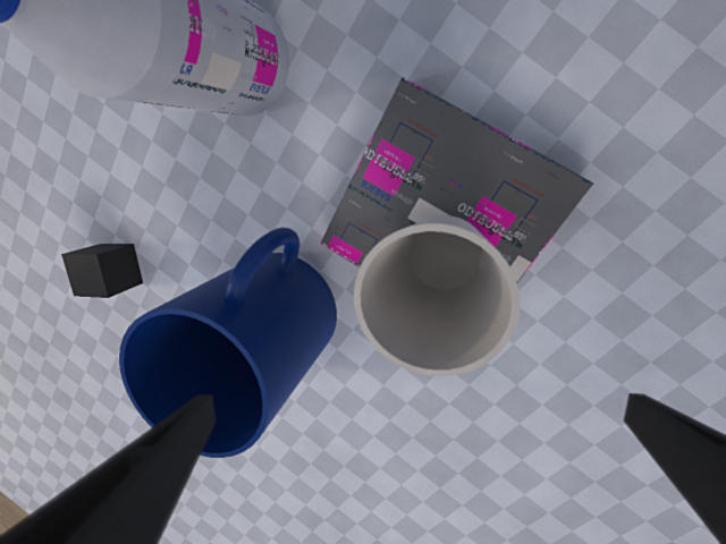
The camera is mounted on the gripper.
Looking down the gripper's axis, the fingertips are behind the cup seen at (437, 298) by 13.9 cm.
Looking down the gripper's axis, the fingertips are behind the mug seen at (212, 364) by 16.8 cm.
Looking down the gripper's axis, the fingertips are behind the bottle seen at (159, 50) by 9.3 cm.
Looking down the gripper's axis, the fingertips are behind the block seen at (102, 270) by 20.3 cm.
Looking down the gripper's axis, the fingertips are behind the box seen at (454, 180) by 15.2 cm.
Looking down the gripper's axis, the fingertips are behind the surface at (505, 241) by 14.5 cm.
